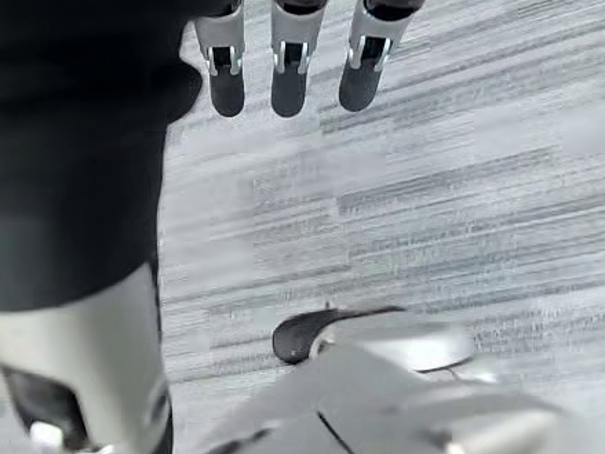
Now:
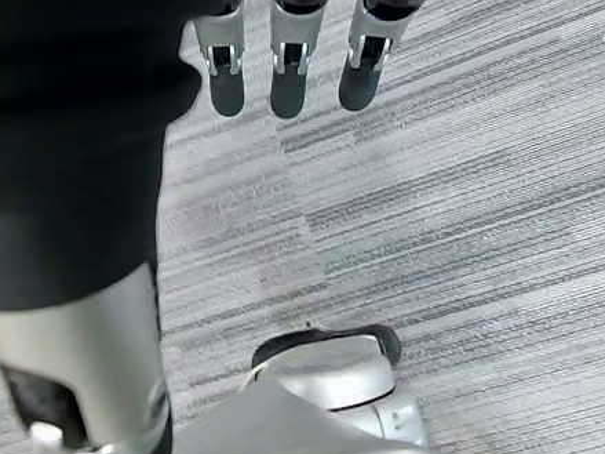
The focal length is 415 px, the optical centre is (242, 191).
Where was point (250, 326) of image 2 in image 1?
[274, 297]
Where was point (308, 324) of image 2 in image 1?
[327, 304]
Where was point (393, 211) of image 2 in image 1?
[425, 201]
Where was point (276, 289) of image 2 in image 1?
[300, 265]
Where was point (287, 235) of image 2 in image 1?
[316, 215]
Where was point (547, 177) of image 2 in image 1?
[589, 180]
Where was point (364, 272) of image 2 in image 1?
[388, 258]
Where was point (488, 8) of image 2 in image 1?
[549, 1]
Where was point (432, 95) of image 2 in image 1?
[478, 87]
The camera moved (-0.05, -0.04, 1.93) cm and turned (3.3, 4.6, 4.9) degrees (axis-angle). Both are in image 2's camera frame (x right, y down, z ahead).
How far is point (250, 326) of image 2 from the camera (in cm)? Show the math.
Match in image 1: (274, 297)
Lens distortion: small
With the camera's turn undone = (274, 297) rotated by (-3.3, -4.6, -4.9) degrees = (251, 321)
Disparity in y = 321 - 326 = -5 px, too small to triangulate
Depth by eye ≈ 54.4 cm
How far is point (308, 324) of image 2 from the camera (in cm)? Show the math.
Match in image 1: (327, 304)
Lens distortion: small
With the camera's turn undone = (327, 304) rotated by (-3.3, -4.6, -4.9) degrees = (304, 322)
Disparity in x = 304 - 308 = -4 px, too small to triangulate
Depth by eye ≈ 53.3 cm
